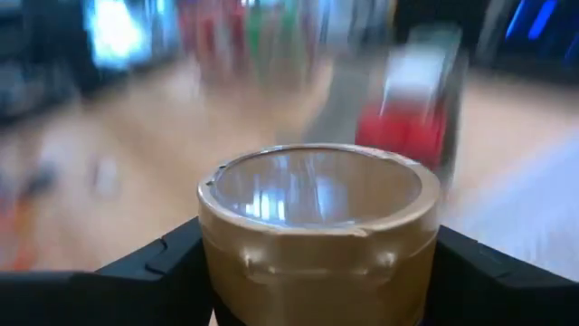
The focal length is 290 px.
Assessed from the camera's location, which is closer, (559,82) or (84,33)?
(559,82)

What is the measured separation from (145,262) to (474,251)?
2.96 inches

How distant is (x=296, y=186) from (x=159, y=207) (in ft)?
0.892

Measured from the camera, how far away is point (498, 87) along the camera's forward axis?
41.3 cm

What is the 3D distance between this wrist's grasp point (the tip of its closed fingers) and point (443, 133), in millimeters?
166

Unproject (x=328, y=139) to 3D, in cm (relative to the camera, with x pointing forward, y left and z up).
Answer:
(34.7, -4.9, 3.1)

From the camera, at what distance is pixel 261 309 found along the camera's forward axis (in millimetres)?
65

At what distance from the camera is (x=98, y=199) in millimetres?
348

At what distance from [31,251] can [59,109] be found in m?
0.345

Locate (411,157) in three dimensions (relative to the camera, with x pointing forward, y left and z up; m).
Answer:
(0.217, -0.092, 0.006)

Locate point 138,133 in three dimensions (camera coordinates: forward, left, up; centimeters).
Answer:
(45.3, 22.9, 4.9)

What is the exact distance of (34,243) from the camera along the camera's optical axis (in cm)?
30.9

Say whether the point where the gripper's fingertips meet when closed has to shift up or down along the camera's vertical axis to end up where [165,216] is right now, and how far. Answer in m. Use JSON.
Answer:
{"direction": "down", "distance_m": 0.036}

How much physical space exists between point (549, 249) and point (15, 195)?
574mm

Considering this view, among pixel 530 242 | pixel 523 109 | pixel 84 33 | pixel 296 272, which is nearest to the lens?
pixel 296 272

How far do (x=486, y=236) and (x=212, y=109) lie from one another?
0.402 m

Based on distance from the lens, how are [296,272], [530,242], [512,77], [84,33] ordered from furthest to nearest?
1. [84,33]
2. [512,77]
3. [530,242]
4. [296,272]

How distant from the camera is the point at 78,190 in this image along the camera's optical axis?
14.45 inches

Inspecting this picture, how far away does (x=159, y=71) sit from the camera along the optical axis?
2.109 feet

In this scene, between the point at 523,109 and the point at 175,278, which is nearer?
the point at 175,278

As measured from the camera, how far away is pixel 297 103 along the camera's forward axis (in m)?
0.454

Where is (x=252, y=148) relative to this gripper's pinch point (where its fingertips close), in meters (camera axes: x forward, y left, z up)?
(0.272, 0.055, 0.040)

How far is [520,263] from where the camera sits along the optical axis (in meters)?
0.064

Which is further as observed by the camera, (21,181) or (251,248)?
(21,181)

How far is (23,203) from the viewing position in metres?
0.363

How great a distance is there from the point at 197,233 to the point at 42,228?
1.162ft

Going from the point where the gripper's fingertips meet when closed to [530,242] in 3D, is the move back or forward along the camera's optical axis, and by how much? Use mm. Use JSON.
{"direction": "forward", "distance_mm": 119}
